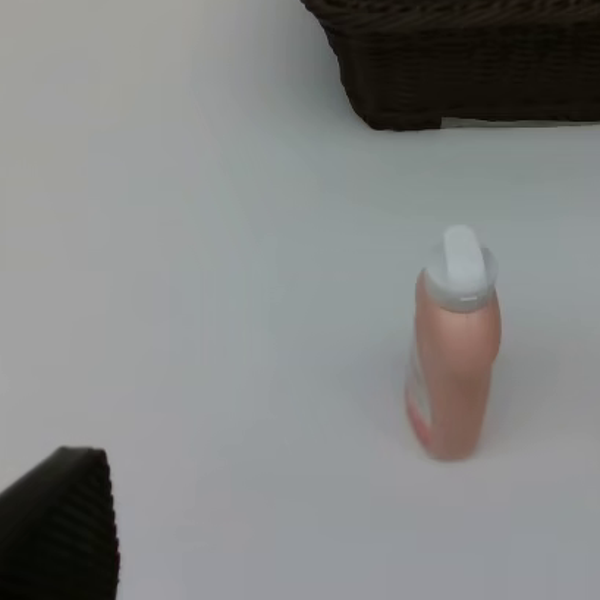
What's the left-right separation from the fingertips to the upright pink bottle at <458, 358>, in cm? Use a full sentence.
The side-to-side move that centers the gripper on the upright pink bottle at <458, 358> is 2.9 cm right.
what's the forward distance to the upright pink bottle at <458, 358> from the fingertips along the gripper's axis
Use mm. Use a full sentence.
The along-axis distance from the fingertips to the upright pink bottle at <458, 358> works out to 197 mm.
